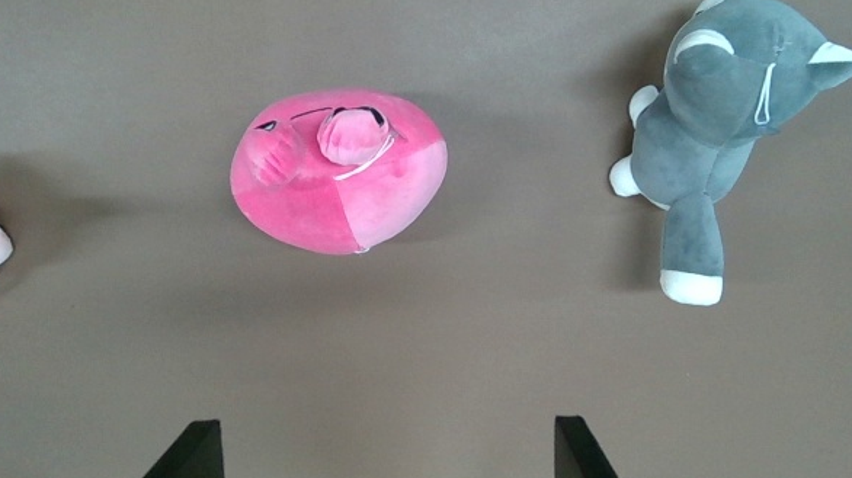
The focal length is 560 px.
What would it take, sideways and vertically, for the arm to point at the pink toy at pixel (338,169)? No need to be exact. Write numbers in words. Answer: Left: five centimetres / up: seven centimetres.
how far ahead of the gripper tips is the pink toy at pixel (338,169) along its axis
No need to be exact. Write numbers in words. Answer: Twenty-eight centimetres.
